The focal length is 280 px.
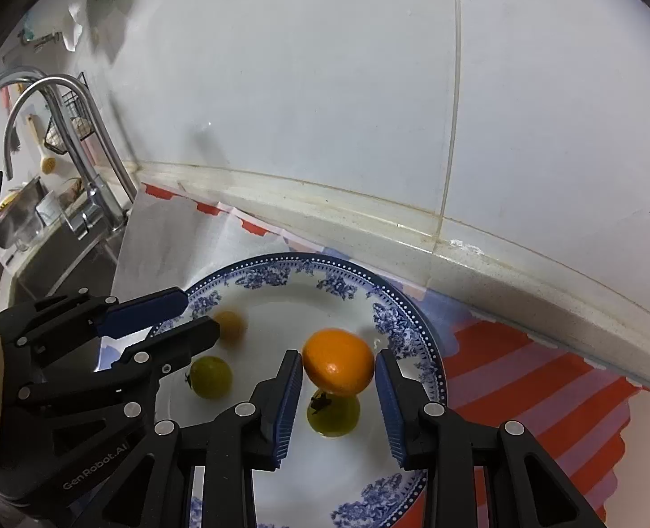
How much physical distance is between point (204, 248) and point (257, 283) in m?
0.074

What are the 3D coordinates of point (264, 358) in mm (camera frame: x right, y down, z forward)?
(-41, 63, 174)

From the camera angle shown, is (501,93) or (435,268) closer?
(501,93)

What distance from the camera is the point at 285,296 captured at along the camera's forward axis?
20.4 cm

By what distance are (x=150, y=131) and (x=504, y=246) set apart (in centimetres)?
41.8

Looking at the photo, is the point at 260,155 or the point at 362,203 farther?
the point at 260,155

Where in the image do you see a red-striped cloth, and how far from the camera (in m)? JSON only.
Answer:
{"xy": [514, 378], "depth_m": 0.135}

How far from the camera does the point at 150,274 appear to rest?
21.7 cm

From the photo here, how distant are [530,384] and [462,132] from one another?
0.157 metres

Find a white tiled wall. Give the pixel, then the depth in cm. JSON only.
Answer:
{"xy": [335, 109], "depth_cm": 14.9}

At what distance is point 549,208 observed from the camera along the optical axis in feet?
0.355

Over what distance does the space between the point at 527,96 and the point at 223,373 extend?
0.220 meters

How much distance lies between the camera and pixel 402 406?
0.240ft

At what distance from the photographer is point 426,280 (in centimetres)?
18.1

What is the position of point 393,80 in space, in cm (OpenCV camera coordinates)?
(3.3, -9.5, 11.7)

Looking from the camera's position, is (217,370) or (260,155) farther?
(260,155)

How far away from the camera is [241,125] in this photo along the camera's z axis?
7.93 inches

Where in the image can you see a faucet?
[62,123]

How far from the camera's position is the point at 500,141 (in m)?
0.106

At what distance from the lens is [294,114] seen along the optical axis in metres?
0.167
